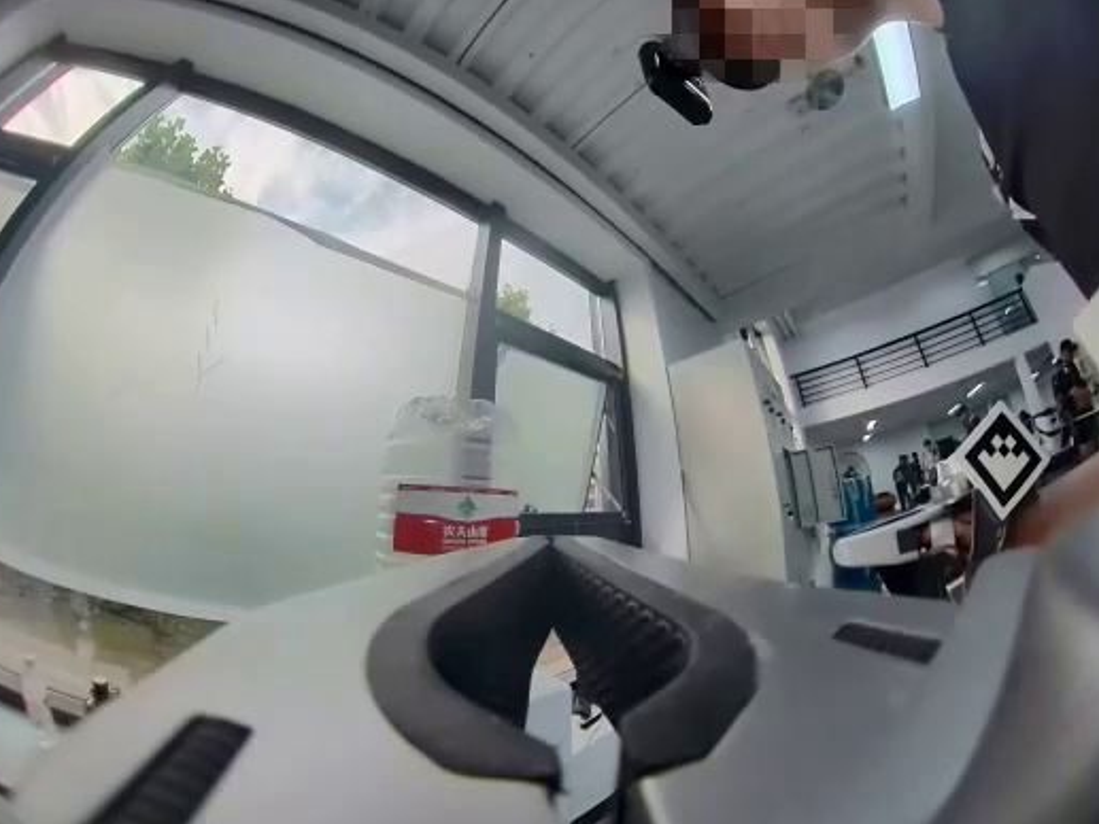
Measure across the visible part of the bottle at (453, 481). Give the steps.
Physical span ≈ 21.2 cm
Endpoints: (381, 481), (515, 481)
Span in pixels = 515 − 381 = 134 px
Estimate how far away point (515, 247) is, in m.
1.67
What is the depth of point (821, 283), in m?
1.99
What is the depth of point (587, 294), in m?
2.04
